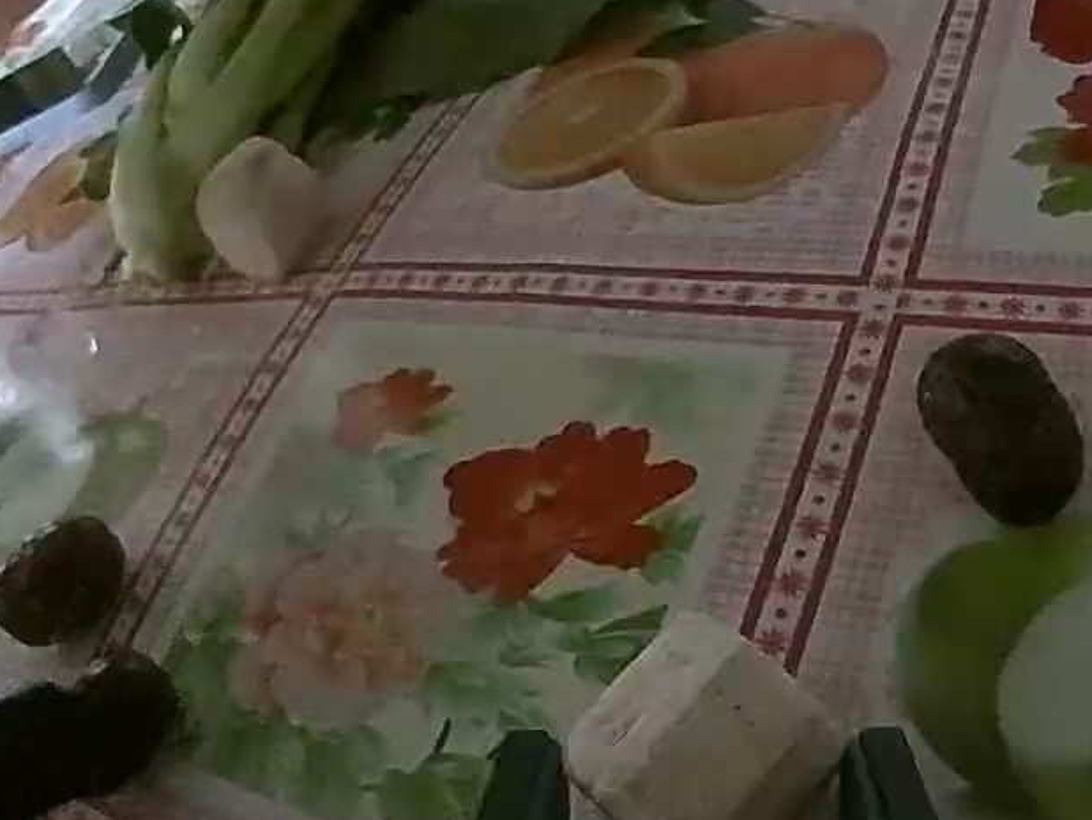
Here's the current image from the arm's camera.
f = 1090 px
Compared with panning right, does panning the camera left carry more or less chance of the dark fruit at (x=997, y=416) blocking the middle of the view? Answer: less
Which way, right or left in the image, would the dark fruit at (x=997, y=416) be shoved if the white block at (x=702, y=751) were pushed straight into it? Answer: right
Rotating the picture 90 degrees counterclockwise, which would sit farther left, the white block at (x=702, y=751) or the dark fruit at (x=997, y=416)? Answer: the dark fruit
